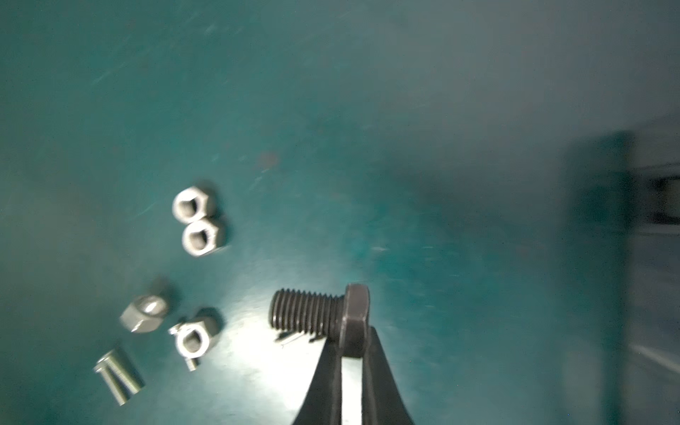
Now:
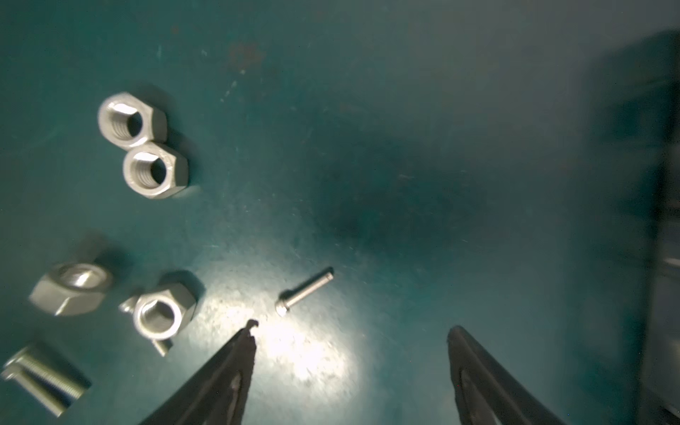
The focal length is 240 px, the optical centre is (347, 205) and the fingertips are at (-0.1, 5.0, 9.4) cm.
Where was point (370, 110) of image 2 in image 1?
[352, 198]
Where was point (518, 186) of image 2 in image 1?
[480, 263]
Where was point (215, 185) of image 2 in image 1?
[240, 247]
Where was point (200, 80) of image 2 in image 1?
[239, 176]
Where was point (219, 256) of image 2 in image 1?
[238, 299]
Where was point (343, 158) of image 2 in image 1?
[330, 232]
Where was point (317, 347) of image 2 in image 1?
[299, 380]
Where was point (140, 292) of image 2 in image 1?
[184, 320]
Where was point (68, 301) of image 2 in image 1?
[141, 323]
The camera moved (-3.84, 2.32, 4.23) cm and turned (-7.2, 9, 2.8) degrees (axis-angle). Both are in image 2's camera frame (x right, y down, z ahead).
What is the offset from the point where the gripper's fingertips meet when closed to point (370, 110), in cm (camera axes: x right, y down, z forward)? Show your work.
Match in image 1: (352, 198)
Lens distortion: small, but non-square pixels can throw off triangulation
Depth ≈ 13.7 cm
Right of the camera ≈ 1.3 cm
Down from the camera ≈ -5.1 cm
Offset = (right, down, depth) - fingertips = (1.3, -5.1, 13.7) - (-0.1, 5.0, 9.4) = (1.4, -10.1, 4.3) cm
If I closed now, would that point be between the fingertips? no
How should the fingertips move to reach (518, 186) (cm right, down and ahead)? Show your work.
Match in image 1: (480, 263)
Lens distortion: small
With the camera's turn undone = (480, 263) rotated by (7.2, -9, -2.8) degrees = (434, 224)
Parallax in x = 434 - 518 = -84 px
Pixels from centre = 434 - 347 = 87 px
Depth = (focal length * move right - pixels from centre * move ahead) / parallax = (240 * (-3.84) - 87 * 4.23) / (-84) = (-921.6 - 368.01) / (-84) = -1289.61 / (-84) = 15.4 cm
Right of the camera = (x - centre x) * depth / focal length = (518 - 347) * 15.4 / 240 = 11.0 cm
Down from the camera = (y - centre y) * depth / focal length = (186 - 205) * 15.4 / 240 = -1.2 cm
Offset = (right, down, depth) - fingertips = (11.0, -1.2, 15.4) - (-0.1, 5.0, 9.4) = (11.1, -6.2, 6.0) cm
If I closed now, would that point be between the fingertips? no
